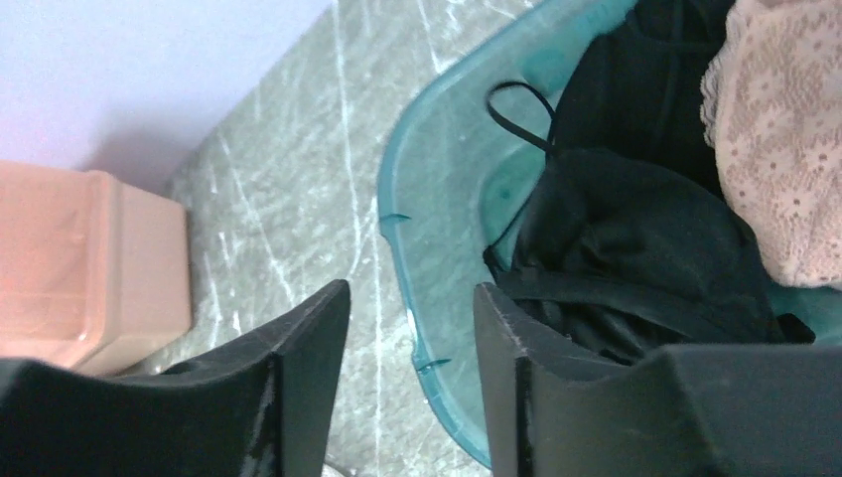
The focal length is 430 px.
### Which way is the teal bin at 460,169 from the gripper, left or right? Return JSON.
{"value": "right"}

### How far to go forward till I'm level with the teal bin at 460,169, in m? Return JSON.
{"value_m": 0.168}

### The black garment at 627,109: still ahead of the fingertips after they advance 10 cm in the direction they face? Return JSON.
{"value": true}

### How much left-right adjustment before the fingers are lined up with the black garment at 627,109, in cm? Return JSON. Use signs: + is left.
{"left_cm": -11.9}

